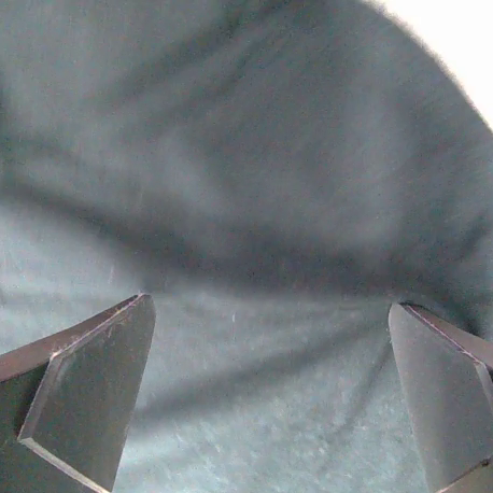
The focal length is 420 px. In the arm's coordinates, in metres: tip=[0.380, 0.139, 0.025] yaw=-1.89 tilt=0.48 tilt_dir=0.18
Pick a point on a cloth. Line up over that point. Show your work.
Cloth: at (273, 167)
Going straight down, the gripper lands at: (275, 296)
Offset right in the image ~ -0.001 m
Offset up in the image ~ 0.048 m
Image right, in the arm's axes = (cos(yaw), sin(yaw)) = (cos(-1.89), sin(-1.89)) = (-0.314, -0.949)
Image up, in the arm's axes = (-sin(yaw), cos(yaw)) = (0.949, -0.314)
Move = offset right * image right + offset up * image up = -0.001 * (-0.314, -0.949) + 0.048 * (0.949, -0.314) = (0.046, -0.014) m
New position = tip + move = (0.380, 0.139) + (0.046, -0.014) = (0.426, 0.125) m
Length of the move = sqrt(0.046**2 + (-0.014)**2) = 0.048 m
Lined up before moving (within 0.02 m)? 0.048 >= 0.02, so no
